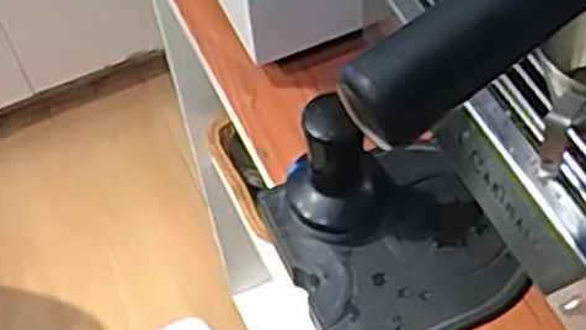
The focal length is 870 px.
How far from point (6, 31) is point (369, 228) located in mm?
1299

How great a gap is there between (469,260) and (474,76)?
220mm

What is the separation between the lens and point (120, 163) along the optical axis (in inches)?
66.62

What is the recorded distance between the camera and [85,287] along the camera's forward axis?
156.9cm

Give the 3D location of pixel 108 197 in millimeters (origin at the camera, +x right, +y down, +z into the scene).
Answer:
(-353, 63, 1654)

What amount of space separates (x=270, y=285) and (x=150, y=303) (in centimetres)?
30.3

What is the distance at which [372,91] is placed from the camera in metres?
0.275

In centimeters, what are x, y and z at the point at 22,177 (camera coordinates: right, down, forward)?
(-52.3, 2.5, 167.1)

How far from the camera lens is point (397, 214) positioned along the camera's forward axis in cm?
49.9

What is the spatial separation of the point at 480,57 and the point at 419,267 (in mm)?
222

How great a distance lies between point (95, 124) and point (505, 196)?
1348mm

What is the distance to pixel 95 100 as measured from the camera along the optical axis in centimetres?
179.6

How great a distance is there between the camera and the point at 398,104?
27.6cm

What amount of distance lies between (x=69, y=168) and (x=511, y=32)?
1496 mm

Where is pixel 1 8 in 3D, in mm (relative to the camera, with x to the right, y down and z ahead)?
(-536, -289, 1591)

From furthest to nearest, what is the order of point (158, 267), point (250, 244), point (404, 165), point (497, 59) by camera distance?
point (158, 267)
point (250, 244)
point (404, 165)
point (497, 59)

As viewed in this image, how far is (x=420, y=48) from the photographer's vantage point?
0.898ft

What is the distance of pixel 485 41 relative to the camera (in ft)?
0.909

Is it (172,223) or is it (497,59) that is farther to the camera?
(172,223)

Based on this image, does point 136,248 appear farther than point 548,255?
Yes

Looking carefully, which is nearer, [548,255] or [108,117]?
[548,255]

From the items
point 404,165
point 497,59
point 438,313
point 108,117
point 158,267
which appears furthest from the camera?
point 108,117

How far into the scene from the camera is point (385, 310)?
1.524 ft
